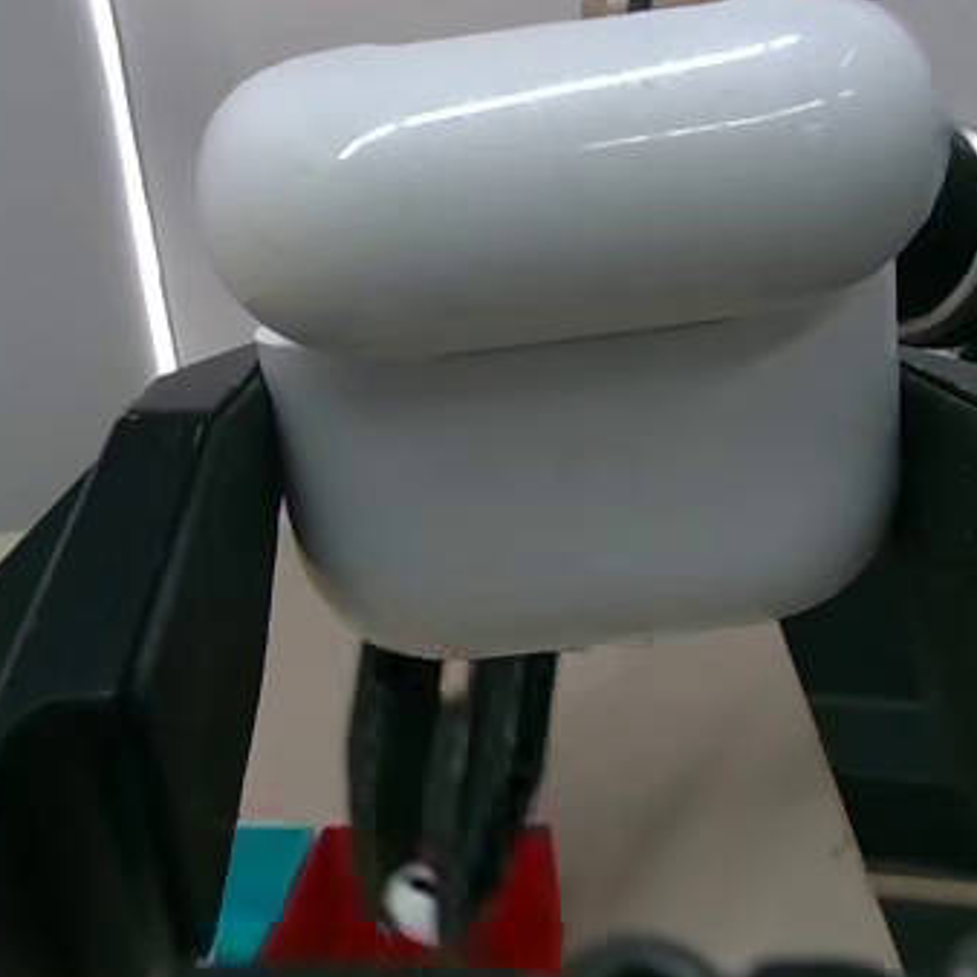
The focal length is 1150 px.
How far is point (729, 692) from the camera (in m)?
0.420
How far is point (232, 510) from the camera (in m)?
0.084
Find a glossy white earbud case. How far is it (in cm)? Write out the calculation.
Position in the image: (570, 339)
Opposite edges: (266, 374), (894, 291)
Size in pixels = sqrt((894 - 266)**2 + (374 - 291)**2) = 633 px
Actual size ~ 4.9 cm
Depth = focal length * actual size / size in pixels = 1150 * 4.9 / 633 = 8.9 cm
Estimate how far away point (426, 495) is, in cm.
9.1
